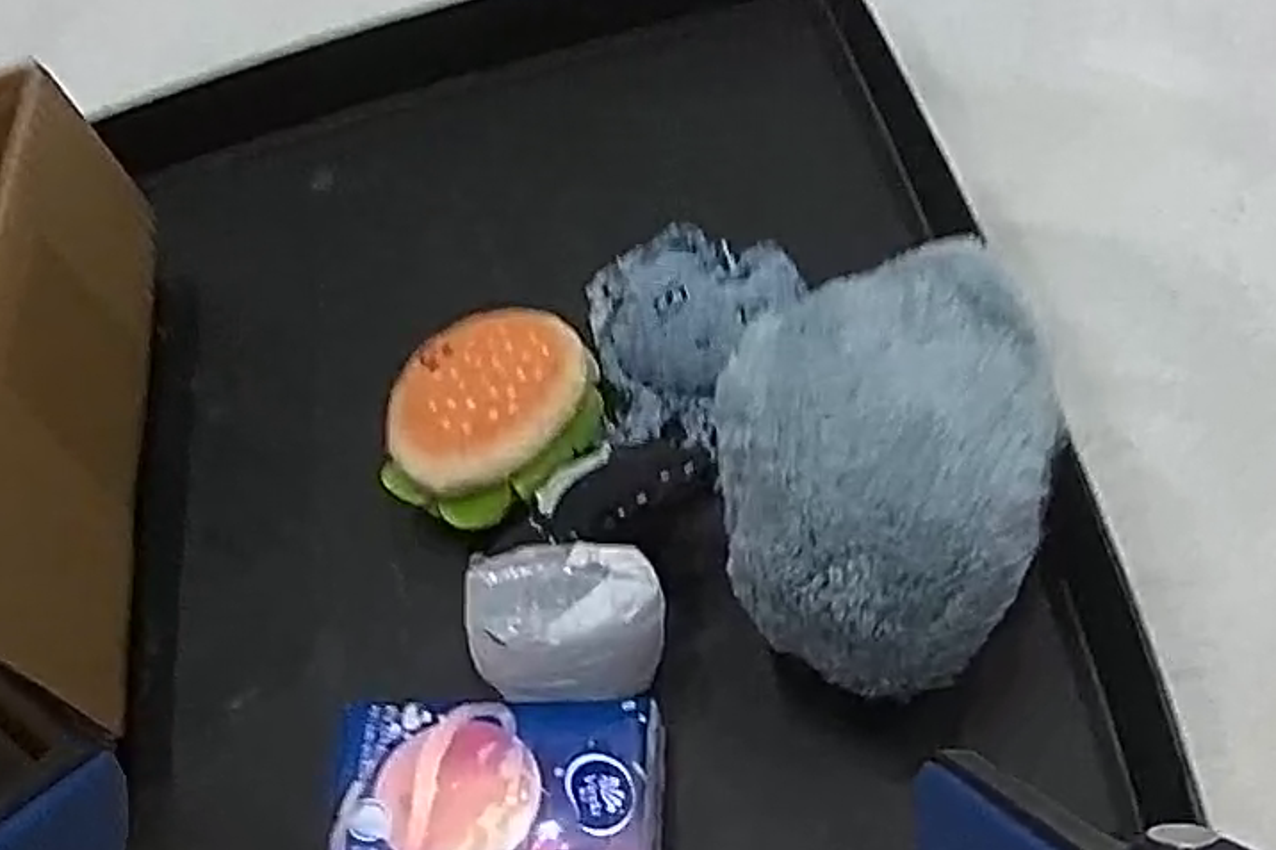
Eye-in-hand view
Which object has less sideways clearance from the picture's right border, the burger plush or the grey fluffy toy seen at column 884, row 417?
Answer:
the grey fluffy toy
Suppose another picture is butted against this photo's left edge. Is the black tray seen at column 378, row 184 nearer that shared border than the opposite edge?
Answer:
yes
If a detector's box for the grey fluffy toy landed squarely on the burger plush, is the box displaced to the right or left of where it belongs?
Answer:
left
